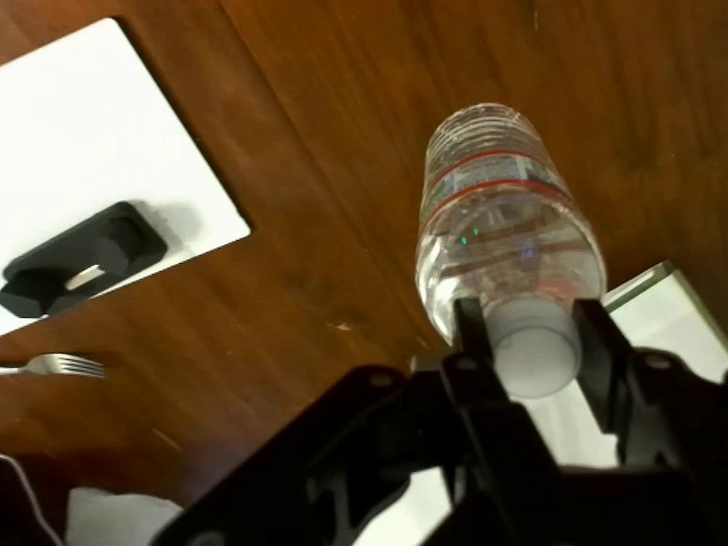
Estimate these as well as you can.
which of point (548,71) and point (350,336) does the camera see from farther away
Answer:
point (350,336)
Distance of point (247,81) from the lens?
Answer:
48.7 centimeters
What's the camera's distance to point (540,72)?
Answer:
48.6 centimeters
How much farther into the scene does point (55,474) lie than point (629,330)?
Answer:
15.3 centimeters
What depth would a depth sensor at the camera report for point (255,13)?
Answer:
46.0 centimeters
Determine the distance from point (255,13) to point (540,72).
Answer:
23.7 centimeters
Find the real distance, not the image one, between point (247,81) and point (548,71).
Answer:
25.2 centimeters
